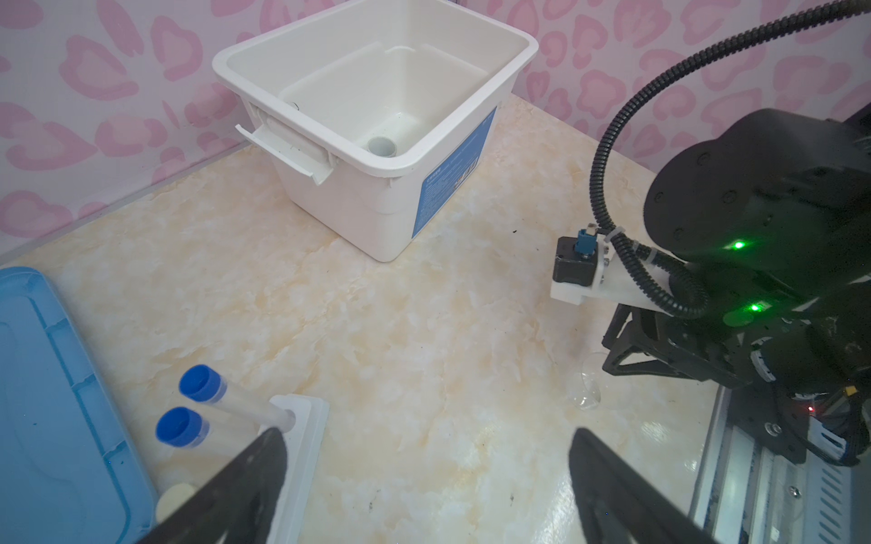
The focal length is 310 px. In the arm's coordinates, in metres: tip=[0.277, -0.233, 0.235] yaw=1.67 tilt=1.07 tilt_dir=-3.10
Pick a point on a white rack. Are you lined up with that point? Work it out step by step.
White rack: at (306, 424)
Where the gripper would land if lowered vertically: (396, 480)
Gap right in the image ≈ -0.079 m
Gap up in the image ≈ 0.036 m
Image right, in the arm's axes = (cos(yaw), sin(yaw)) = (cos(1.67), sin(1.67)) = (-0.099, 0.995)
Image up, in the arm's axes = (-sin(yaw), cos(yaw)) = (-0.995, -0.099)
Move = gap right × image right + gap up × image up = -0.079 × (-0.099, 0.995) + 0.036 × (-0.995, -0.099) = (-0.028, -0.082) m
New position = tip + move = (0.277, -0.233) + (-0.028, -0.082) = (0.249, -0.315) m
Length of the move = √((-0.028)² + (-0.082)²) = 0.087 m
Lined up (within 0.02 m)? 0.087 ≥ 0.02, so no
